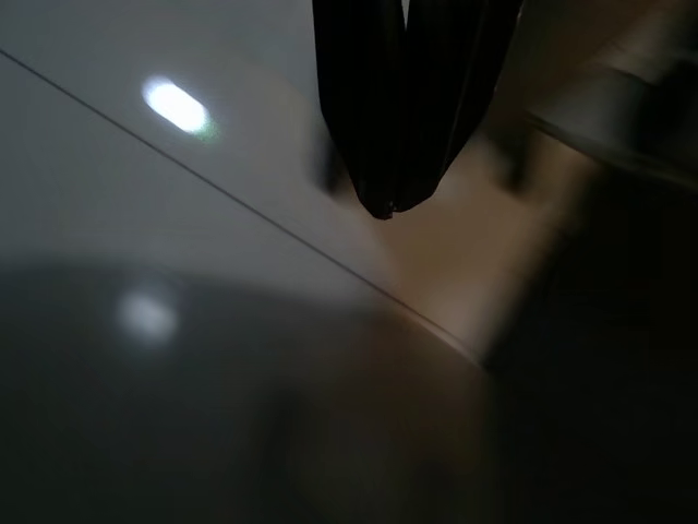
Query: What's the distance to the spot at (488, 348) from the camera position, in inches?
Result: roughly 31.3 in
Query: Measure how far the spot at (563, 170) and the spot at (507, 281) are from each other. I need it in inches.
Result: roughly 8.7 in
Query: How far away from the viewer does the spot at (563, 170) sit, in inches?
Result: roughly 30.2 in
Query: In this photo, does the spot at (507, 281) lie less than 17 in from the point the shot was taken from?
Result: no
